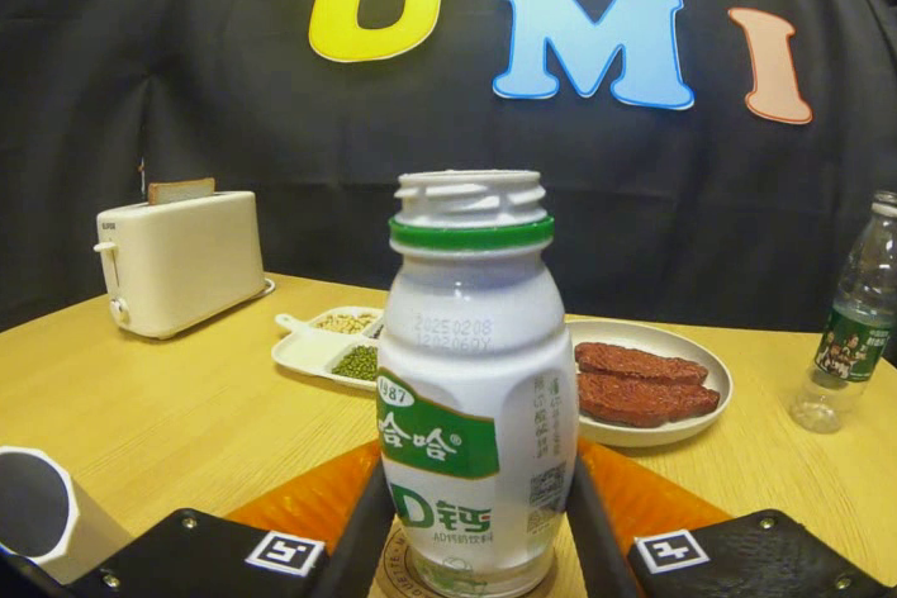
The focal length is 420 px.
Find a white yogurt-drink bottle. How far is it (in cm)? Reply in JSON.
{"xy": [474, 403], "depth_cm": 8.5}
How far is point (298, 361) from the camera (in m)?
0.366
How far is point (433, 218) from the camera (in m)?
0.085
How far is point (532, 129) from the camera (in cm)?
70.9
